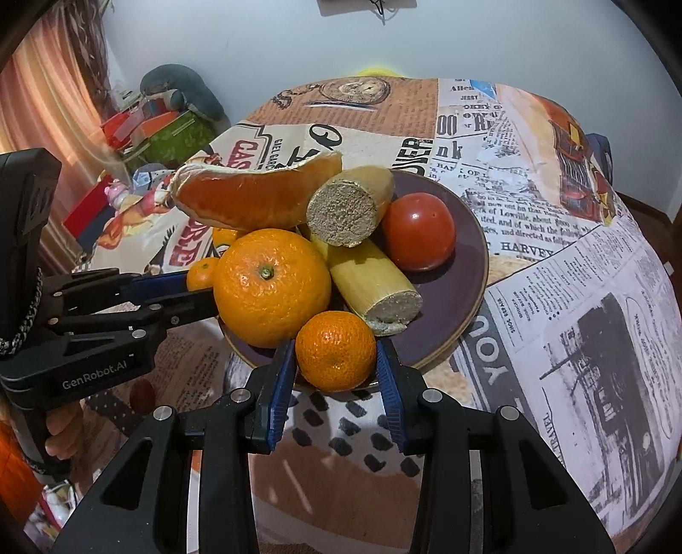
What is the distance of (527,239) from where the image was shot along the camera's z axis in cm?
16.5

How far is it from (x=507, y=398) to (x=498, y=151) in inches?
11.43

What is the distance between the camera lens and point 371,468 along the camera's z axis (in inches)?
4.13

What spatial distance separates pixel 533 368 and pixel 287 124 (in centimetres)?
44.8

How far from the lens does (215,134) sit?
1.319 m

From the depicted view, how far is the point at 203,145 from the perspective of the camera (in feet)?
4.147

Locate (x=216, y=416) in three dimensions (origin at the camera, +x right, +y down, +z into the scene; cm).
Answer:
(-3.5, 4.0, 6.5)

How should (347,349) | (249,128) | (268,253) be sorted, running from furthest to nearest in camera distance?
1. (249,128)
2. (268,253)
3. (347,349)

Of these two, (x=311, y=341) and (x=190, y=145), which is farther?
(x=190, y=145)

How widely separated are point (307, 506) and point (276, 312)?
10.1 cm

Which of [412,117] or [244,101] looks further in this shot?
[244,101]

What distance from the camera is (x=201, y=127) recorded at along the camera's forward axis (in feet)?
3.959

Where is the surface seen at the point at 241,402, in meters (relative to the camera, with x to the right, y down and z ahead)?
(-0.029, 0.038, 0.073)

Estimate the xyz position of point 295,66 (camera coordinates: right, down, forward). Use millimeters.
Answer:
(-182, -1036, 940)

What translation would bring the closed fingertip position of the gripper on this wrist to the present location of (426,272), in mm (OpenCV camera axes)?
(59, -43, 34)

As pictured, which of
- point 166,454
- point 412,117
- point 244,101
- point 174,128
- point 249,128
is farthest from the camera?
point 244,101

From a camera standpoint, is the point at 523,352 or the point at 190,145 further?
the point at 190,145

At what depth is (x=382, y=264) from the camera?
0.135 metres

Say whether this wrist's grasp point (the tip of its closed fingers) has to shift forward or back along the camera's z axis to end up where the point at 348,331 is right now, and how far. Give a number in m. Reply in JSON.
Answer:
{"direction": "back", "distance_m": 0.022}

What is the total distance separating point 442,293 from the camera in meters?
0.148

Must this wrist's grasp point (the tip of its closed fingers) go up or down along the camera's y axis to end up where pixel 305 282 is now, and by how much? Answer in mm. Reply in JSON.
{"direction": "up", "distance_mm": 36}

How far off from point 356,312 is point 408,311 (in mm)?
28

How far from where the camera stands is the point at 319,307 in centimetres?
13.2

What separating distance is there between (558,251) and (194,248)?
1.084 ft

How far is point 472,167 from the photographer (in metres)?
0.255

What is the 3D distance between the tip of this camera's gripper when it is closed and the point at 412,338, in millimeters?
42

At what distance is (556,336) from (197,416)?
0.189 meters
